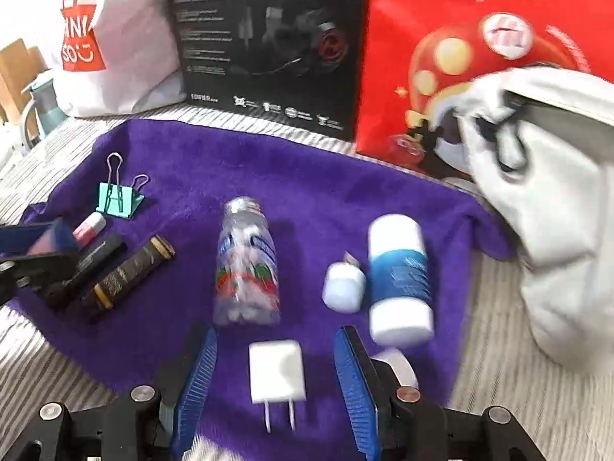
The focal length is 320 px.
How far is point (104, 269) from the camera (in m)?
0.22
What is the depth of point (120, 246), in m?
0.23
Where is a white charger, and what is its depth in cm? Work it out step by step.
Location: (277, 373)
Edges: (249, 388), (305, 383)
Size in pixels = sqrt((305 - 249)^2 + (388 - 383)^2) = 56 px
Physical size ≈ 2.8 cm
Depth = focal length * physical size / size in pixels = 320 * 2.8 / 56 = 16.0 cm
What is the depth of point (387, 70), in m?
0.21
